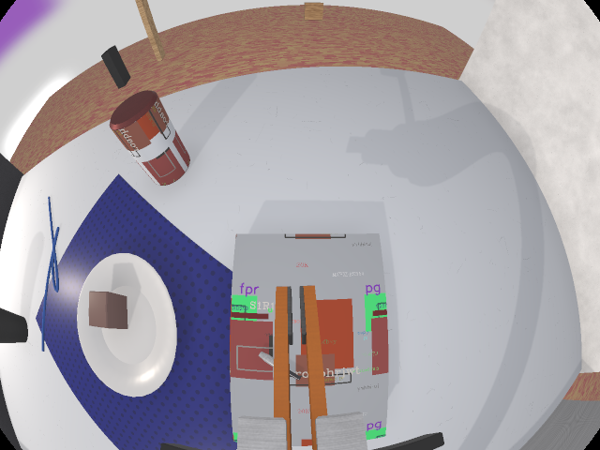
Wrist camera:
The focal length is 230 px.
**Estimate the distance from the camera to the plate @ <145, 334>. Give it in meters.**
0.194 m

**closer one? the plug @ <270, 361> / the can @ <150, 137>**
The plug

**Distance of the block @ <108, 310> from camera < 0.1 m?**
Nope

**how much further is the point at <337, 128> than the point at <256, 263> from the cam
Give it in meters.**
0.116 m

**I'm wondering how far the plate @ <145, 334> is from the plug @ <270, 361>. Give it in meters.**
0.155 m

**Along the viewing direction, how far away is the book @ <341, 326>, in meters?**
0.181 m

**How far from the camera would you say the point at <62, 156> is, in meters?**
0.320 m

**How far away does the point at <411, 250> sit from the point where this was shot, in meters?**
0.244 m

